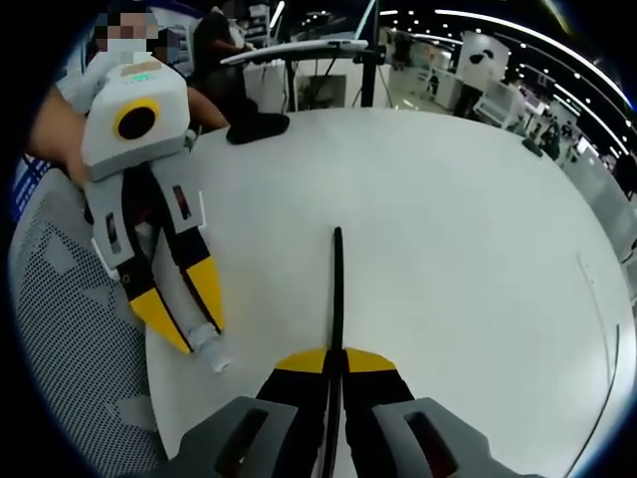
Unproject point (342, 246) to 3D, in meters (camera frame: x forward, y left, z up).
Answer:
(0.168, -0.012, 0.001)

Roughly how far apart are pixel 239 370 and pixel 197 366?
0.110 feet

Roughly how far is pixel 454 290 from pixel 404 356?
6.8 cm

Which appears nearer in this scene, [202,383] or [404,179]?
[202,383]

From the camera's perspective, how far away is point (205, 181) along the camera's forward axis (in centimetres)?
22.0

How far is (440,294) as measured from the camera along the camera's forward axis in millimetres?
144

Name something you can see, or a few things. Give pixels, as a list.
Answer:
- black cable [336, 289]

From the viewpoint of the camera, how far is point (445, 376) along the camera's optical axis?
108 mm

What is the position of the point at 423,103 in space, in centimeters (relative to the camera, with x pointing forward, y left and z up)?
(271.0, -164.4, 247.3)

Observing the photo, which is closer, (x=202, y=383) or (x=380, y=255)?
(x=202, y=383)

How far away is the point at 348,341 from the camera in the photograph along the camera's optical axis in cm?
12.6

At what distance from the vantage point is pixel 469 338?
0.400ft

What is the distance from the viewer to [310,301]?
14.2cm

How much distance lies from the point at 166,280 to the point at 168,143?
115mm

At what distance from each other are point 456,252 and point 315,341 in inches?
5.60

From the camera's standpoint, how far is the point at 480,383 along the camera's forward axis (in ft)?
0.33

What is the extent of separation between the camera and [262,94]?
1.03 metres

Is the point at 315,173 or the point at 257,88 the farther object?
the point at 257,88
